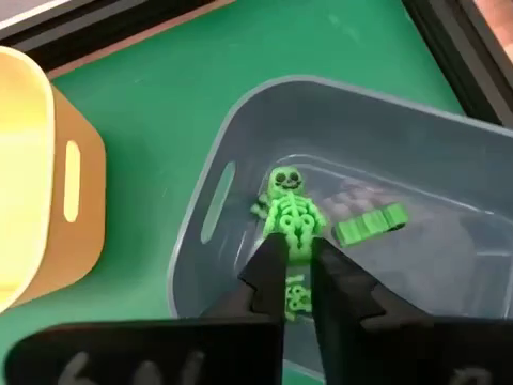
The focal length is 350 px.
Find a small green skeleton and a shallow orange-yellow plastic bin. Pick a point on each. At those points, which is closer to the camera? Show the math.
Small green skeleton: at (292, 225), depth ≈ 12.0 cm
Shallow orange-yellow plastic bin: at (14, 158), depth ≈ 19.3 cm
Depths: 12.0 < 19.3
Closer to the camera: small green skeleton
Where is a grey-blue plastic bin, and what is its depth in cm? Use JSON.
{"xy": [494, 255], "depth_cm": 17.5}
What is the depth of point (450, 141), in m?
0.145
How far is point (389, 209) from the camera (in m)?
0.171
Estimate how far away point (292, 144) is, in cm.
17.6
